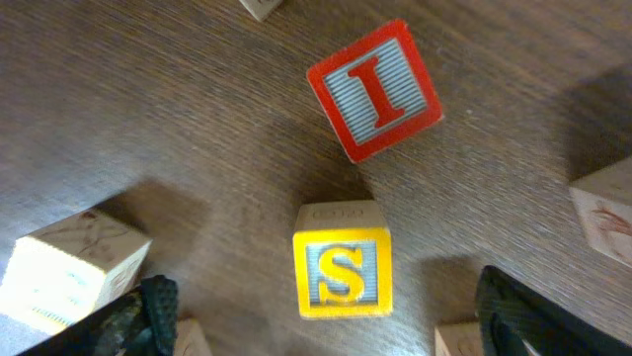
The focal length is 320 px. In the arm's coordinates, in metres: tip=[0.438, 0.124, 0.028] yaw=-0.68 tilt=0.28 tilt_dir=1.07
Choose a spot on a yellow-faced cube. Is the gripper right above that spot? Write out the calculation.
Yellow-faced cube: at (341, 233)
Where the gripper would land: (315, 278)
Gap right in the picture ≈ 0.008 m
Gap up in the picture ≈ 0.016 m
Picture right, in the arm's axes = (cos(yaw), sin(yaw)) = (cos(-0.68), sin(-0.68)) = (0.778, -0.629)
Picture up, in the arm's axes = (-sin(yaw), cos(yaw)) = (0.629, 0.778)
Move = gap right * picture right + gap up * picture up = 0.008 * (0.778, -0.629) + 0.016 * (0.629, 0.778) = (0.016, 0.007) m
Goal = tip + move = (0.438, 0.124) + (0.016, 0.007) = (0.454, 0.131) m
Length of the move = sqrt(0.016^2 + 0.007^2) = 0.017 m
Lined up (within 0.02 m)? 0.017 < 0.02, so yes
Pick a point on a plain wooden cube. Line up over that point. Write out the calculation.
Plain wooden cube: at (75, 260)
Where the gripper would land: (315, 278)
Gap right in the picture ≈ -0.080 m
Gap up in the picture ≈ 0.003 m
Picture right, in the arm's axes = (cos(yaw), sin(yaw)) = (cos(-0.68), sin(-0.68)) = (0.778, -0.629)
Picture up, in the arm's axes = (-sin(yaw), cos(yaw)) = (0.629, 0.778)
Move = gap right * picture right + gap up * picture up = -0.080 * (0.778, -0.629) + 0.003 * (0.629, 0.778) = (-0.060, 0.053) m
Goal = tip + move = (0.438, 0.124) + (-0.060, 0.053) = (0.378, 0.177) m
Length of the move = sqrt((-0.060)^2 + 0.053^2) = 0.080 m
Lined up to begin with (within 0.02 m)? 0.080 >= 0.02, so no
